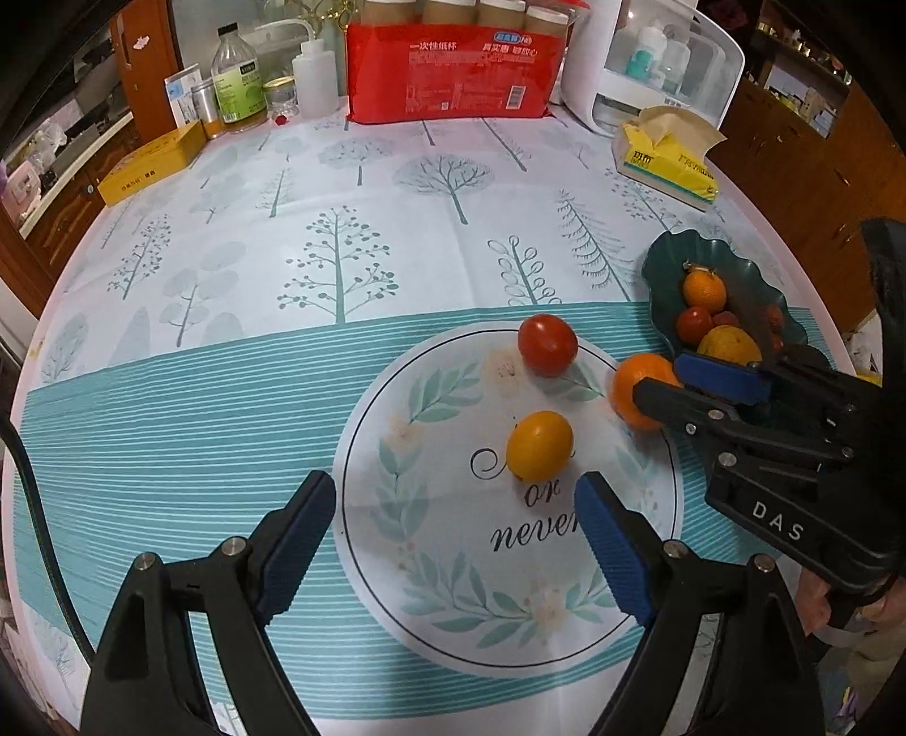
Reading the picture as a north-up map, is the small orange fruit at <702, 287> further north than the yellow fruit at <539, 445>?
yes

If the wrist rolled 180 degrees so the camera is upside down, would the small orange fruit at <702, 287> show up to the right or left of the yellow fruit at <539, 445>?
left

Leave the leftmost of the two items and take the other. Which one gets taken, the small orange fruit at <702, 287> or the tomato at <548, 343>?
the small orange fruit

